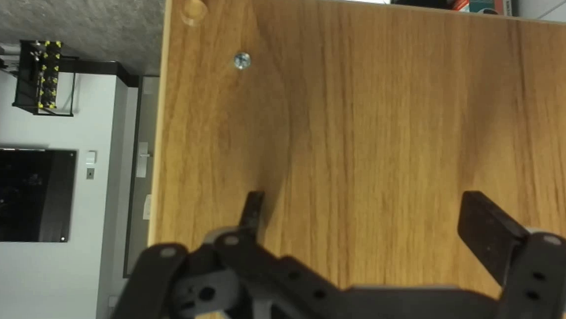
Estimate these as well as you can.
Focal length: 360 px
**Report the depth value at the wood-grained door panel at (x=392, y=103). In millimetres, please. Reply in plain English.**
The distance from the camera to the wood-grained door panel at (x=392, y=103) is 176 mm.

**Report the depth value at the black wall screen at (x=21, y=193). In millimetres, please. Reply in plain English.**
The distance from the camera to the black wall screen at (x=21, y=193) is 3150 mm.

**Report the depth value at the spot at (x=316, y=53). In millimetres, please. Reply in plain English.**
The distance from the camera to the spot at (x=316, y=53) is 172 mm.

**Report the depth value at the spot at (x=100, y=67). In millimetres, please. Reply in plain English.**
The distance from the camera to the spot at (x=100, y=67) is 3430 mm.

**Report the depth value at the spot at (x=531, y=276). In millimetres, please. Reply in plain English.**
The distance from the camera to the spot at (x=531, y=276) is 90 mm.

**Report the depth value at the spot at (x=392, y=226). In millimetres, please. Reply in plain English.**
The distance from the camera to the spot at (x=392, y=226) is 171 mm.

